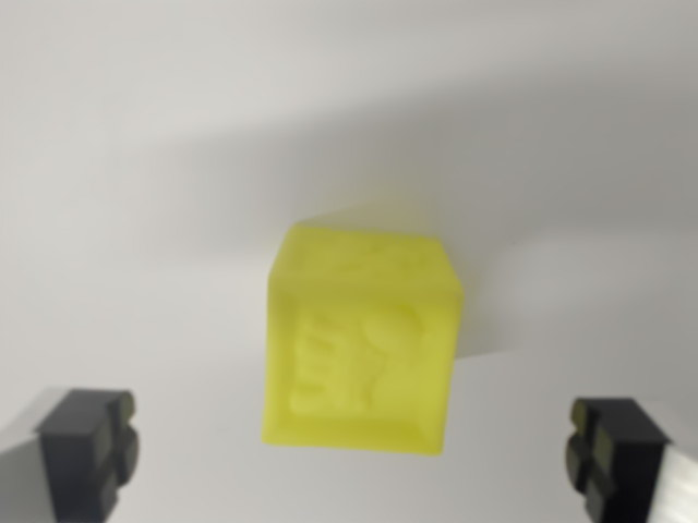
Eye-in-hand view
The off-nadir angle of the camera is 16 deg.
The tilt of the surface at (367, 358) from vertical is 83 deg.
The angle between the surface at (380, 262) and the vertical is 2 deg.
